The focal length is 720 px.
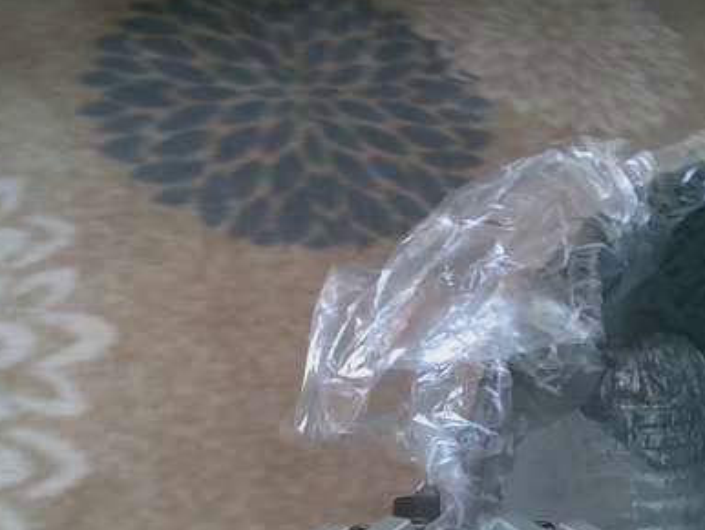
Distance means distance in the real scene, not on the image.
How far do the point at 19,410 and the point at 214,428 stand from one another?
0.404 ft

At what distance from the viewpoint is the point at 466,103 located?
29.07 inches

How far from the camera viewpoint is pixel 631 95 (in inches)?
31.42

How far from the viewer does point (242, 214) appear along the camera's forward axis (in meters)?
0.600

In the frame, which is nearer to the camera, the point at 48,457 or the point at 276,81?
the point at 48,457

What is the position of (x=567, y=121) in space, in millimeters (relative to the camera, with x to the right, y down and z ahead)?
(222, -147, 749)

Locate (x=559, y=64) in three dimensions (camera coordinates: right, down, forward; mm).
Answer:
(230, -220, 807)

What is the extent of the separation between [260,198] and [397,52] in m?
0.257

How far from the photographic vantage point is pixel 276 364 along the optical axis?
1.702 ft

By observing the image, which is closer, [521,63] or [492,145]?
[492,145]

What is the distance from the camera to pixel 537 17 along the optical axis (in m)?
0.858

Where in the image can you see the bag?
(450, 315)

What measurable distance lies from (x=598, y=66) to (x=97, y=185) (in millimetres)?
552

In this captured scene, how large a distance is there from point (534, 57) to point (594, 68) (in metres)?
0.072

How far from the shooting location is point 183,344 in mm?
517

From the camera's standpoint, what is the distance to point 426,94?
28.95 inches

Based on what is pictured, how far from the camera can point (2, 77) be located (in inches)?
25.50

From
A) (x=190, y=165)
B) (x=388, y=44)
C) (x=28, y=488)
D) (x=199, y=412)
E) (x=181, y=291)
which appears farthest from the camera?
(x=388, y=44)
